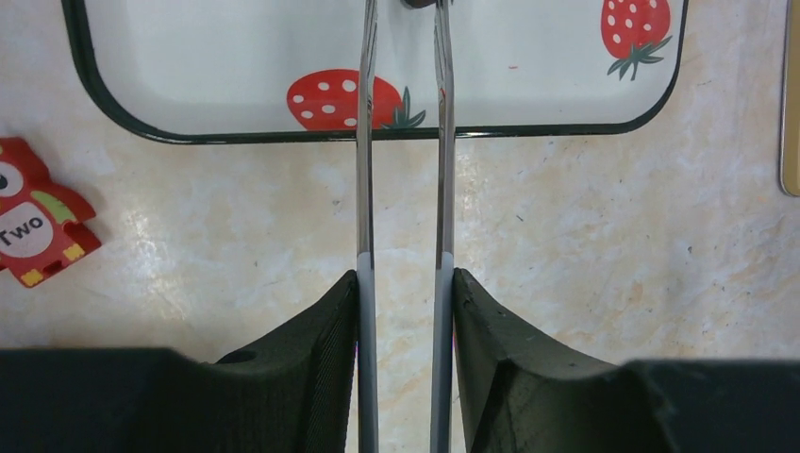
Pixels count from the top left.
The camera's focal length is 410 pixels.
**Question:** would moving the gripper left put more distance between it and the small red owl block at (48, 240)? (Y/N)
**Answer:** N

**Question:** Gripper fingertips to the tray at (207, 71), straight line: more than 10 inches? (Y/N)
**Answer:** N

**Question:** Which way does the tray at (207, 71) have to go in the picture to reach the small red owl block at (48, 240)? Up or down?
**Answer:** down

